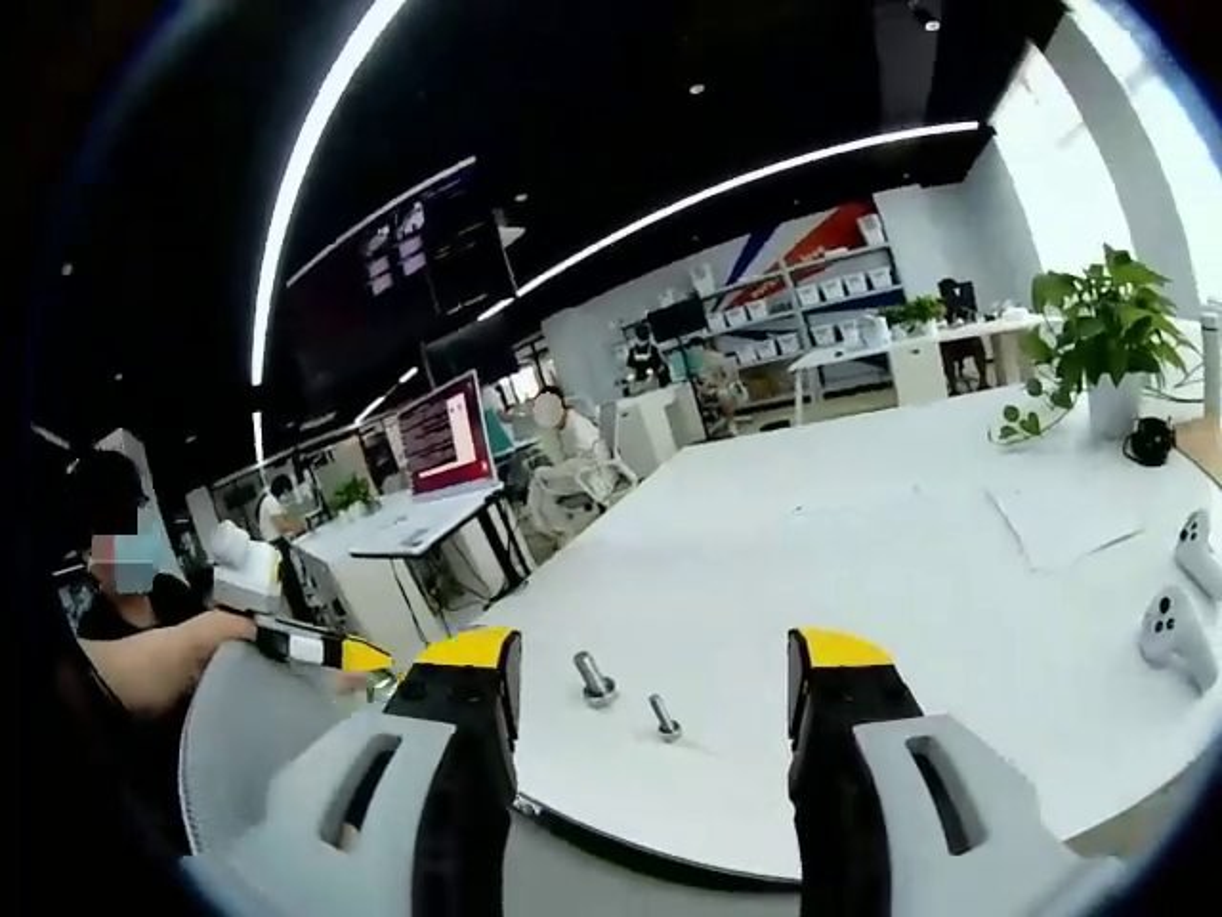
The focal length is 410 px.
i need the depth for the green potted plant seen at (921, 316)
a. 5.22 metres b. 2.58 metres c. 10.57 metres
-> b
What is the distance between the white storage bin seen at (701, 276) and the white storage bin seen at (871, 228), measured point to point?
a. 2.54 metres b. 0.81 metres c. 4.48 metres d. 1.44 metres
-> a
